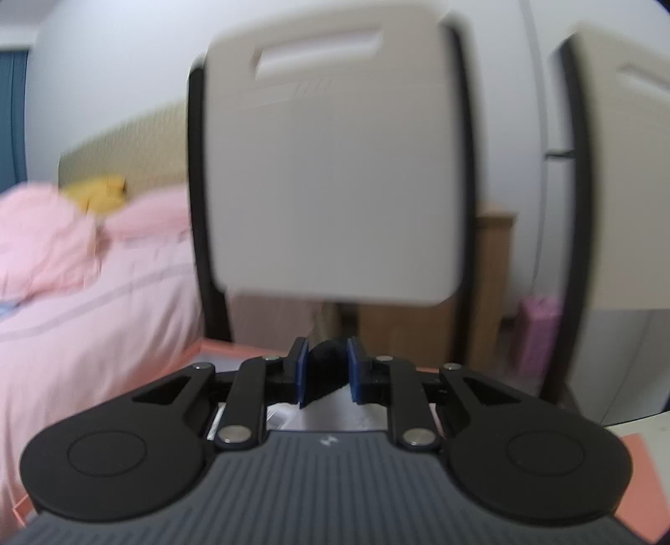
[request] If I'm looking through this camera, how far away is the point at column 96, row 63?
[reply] 1.180 m
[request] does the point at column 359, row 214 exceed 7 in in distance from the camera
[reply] yes
